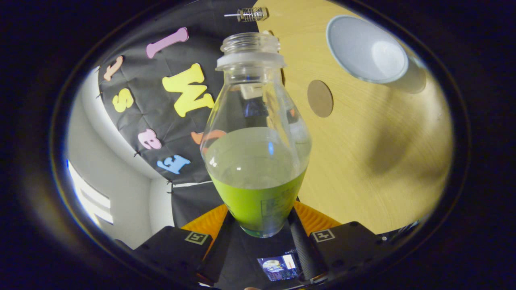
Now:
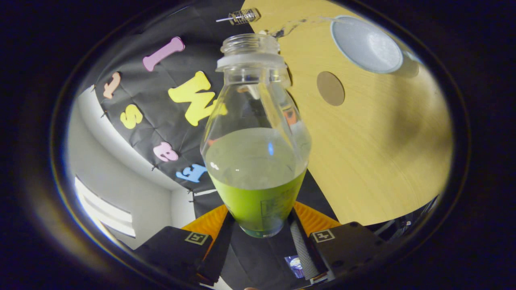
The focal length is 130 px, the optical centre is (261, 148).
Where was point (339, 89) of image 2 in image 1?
[328, 100]
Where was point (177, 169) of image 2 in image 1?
[158, 158]
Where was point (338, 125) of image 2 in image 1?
[320, 137]
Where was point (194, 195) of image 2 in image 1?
[173, 186]
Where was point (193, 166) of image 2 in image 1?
[175, 156]
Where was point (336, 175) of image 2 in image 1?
[312, 185]
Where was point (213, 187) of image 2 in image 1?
[191, 180]
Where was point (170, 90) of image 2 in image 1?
[164, 78]
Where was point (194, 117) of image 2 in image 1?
[182, 108]
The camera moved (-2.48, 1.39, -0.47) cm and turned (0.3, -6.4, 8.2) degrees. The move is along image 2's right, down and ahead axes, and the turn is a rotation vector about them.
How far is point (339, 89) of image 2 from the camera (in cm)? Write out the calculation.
Same point in image 1: (328, 100)
Lens distortion: too large to triangulate
Depth ≈ 22.6 cm
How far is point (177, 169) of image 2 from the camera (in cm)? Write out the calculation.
Same point in image 1: (158, 158)
Lens distortion: too large to triangulate
Depth ≈ 109.2 cm
